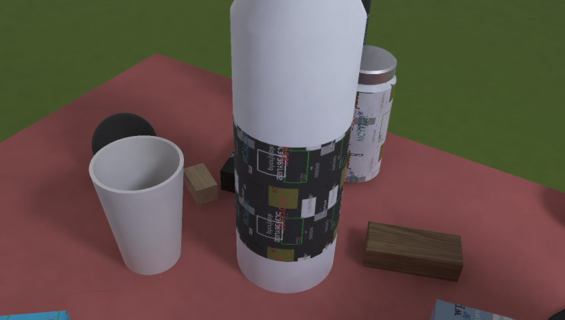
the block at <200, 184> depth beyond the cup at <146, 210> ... 4.9 inches
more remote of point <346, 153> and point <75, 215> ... point <75, 215>
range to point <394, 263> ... 18.6 inches
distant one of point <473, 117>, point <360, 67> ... point <473, 117>
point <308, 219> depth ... 16.0 inches
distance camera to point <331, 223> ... 16.9 inches
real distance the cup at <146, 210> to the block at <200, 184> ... 5.0 inches
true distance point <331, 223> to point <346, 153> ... 2.5 inches
